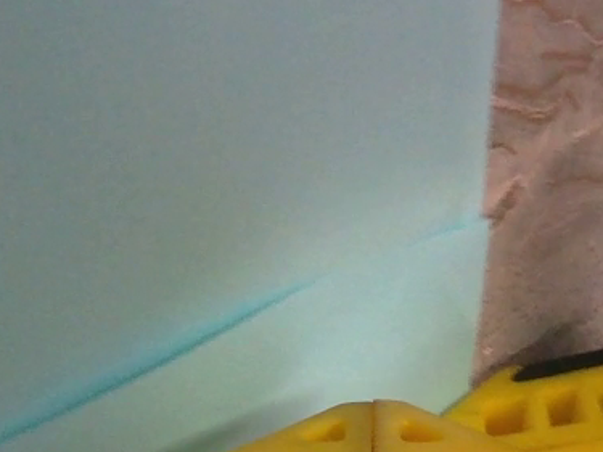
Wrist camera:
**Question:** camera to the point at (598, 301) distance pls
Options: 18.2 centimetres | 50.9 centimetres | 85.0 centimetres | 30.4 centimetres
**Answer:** 18.2 centimetres

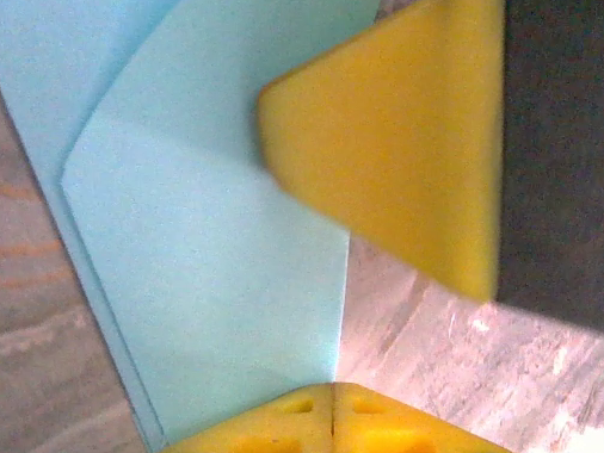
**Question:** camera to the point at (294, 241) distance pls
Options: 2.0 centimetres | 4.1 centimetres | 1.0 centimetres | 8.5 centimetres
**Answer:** 8.5 centimetres

